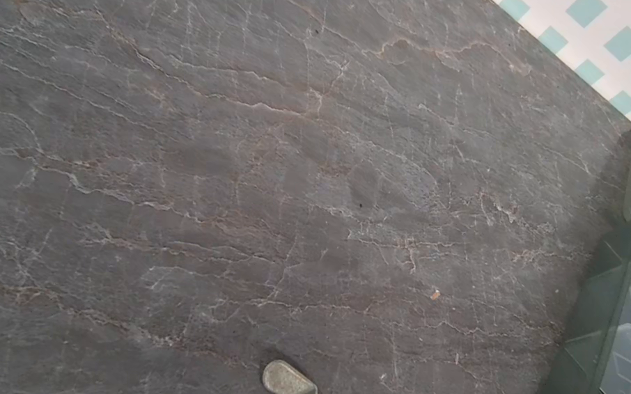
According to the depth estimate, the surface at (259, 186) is 0.279 metres from the camera.
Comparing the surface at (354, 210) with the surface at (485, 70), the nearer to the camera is the surface at (354, 210).
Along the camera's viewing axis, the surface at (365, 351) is 0.260 metres out.
